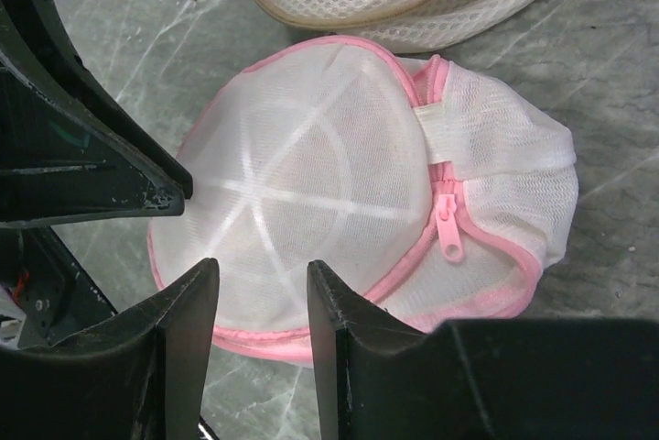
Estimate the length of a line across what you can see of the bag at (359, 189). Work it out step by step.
Real size ~ 19.9 cm
Edge pixels: (148, 236), (571, 143)
Apparent size = sqrt((571 - 148)**2 + (236 - 143)**2) = 433 px
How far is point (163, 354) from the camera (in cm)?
7.8
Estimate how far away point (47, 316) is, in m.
0.373
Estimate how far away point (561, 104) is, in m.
0.171
